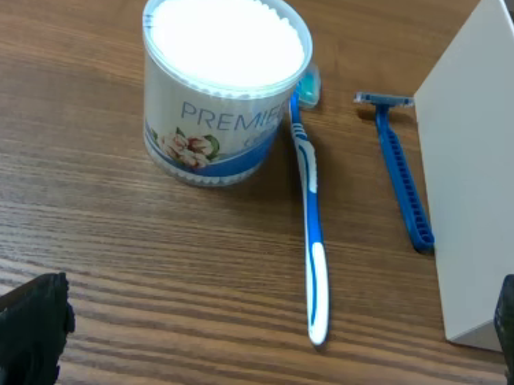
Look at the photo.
Prompt: Determine the lateral and vertical displacement of the end effector required to align it with the swab jar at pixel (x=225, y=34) in the tool frame.
Options: left: 1.1 in / up: 1.0 in | right: 1.1 in / up: 1.0 in | left: 1.1 in / down: 1.0 in | right: 1.1 in / down: 1.0 in
Response: left: 1.1 in / up: 1.0 in

Prompt: Horizontal alignment with the container at pixel (x=213, y=119) requires moving which way, left or right?
Options: right | left
Response: left

Prompt: Quick check: fingertips to the container at pixel (x=213, y=119), along the approach axis, how far?
Options: 7.2 in | 4.5 in
Response: 4.5 in

Prompt: Report the distance the swab jar lies ahead of the fingertips along the gripper's heading.
Options: 19.2 in | 8.3 in | 5.5 in | 12.6 in
Response: 5.5 in

